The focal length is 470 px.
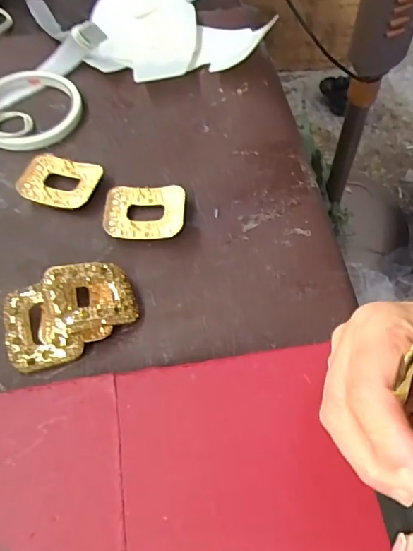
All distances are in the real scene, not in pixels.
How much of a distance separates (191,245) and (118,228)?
0.181 ft

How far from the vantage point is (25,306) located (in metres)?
0.311

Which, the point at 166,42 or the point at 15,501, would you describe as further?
the point at 166,42

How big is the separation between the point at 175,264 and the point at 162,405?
0.361 feet

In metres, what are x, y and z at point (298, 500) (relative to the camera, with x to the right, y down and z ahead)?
(0.047, 0.116, 0.238)

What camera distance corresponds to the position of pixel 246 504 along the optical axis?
24.0 cm

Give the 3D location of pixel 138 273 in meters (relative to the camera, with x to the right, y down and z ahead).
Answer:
(-0.048, -0.002, 0.341)

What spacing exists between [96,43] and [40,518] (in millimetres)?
398

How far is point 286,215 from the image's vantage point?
359 millimetres

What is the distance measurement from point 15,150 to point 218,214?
0.187 m

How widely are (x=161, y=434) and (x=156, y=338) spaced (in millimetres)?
67

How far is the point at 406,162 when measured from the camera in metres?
1.325

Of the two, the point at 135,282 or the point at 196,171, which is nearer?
the point at 135,282

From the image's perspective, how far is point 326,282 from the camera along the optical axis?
326 mm

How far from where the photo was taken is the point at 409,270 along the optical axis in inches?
43.32

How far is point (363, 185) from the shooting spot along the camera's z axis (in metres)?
1.231

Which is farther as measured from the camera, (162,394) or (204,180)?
(204,180)

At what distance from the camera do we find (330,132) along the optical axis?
4.662 feet

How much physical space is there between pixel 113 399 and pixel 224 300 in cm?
9.9

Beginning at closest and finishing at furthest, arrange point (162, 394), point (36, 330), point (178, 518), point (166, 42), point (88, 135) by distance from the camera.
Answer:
point (178, 518) < point (162, 394) < point (36, 330) < point (88, 135) < point (166, 42)

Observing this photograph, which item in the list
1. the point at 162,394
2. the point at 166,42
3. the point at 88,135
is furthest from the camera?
the point at 166,42

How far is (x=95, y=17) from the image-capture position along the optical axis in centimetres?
51.2

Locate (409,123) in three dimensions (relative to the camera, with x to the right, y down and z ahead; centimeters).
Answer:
(61.0, -45.5, 140.2)
